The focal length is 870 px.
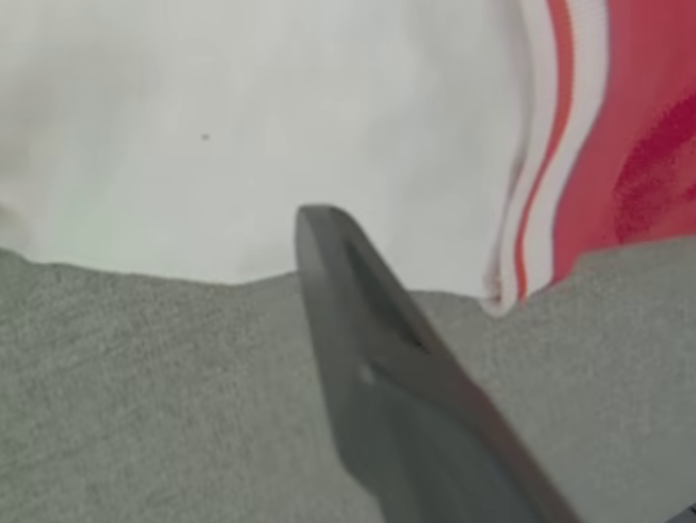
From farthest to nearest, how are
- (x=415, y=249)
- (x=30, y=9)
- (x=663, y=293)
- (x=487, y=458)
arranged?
(x=663, y=293) > (x=415, y=249) > (x=30, y=9) > (x=487, y=458)

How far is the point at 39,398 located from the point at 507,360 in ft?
0.34

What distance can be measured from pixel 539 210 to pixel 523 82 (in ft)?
0.09

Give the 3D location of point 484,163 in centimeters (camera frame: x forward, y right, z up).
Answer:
(18.6, 2.6, 2.0)

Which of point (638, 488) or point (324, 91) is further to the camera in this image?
point (638, 488)

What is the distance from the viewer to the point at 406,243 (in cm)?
18.1

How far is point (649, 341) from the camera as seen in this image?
232mm

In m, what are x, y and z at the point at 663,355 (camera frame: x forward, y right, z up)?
(0.236, 0.072, -0.021)

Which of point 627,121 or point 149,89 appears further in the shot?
point 627,121

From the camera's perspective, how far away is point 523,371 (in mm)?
212

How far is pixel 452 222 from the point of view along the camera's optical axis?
0.610 feet

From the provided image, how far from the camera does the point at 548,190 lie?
7.64 inches

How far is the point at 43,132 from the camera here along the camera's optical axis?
5.27 inches

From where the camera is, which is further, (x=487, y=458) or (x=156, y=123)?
(x=156, y=123)

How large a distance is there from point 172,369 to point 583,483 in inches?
4.60

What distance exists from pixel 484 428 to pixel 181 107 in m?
0.09

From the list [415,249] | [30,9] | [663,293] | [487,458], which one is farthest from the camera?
[663,293]

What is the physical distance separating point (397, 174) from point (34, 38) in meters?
0.08

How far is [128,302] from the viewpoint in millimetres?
154

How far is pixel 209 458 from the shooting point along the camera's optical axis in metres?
0.17

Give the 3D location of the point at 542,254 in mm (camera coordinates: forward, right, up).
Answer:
(200, 39, 2)

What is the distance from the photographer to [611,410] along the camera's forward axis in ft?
0.76
